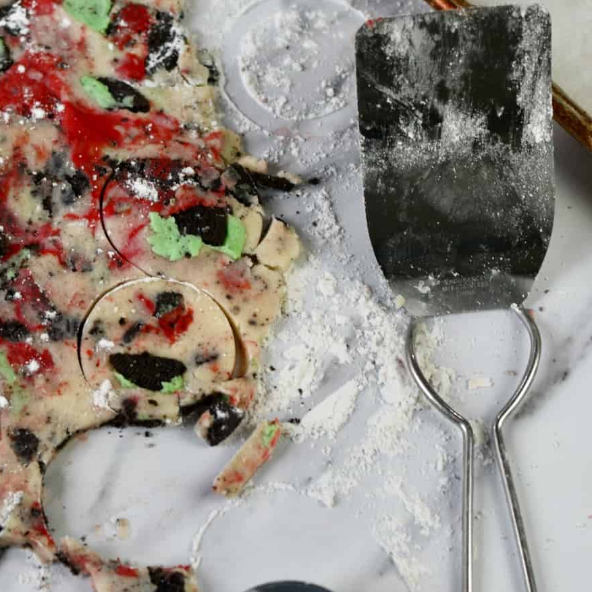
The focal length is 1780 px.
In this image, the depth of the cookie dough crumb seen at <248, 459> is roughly 64 centimetres.
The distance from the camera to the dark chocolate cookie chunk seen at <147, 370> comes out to 64 centimetres.
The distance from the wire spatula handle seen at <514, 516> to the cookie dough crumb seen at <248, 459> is 10 centimetres.
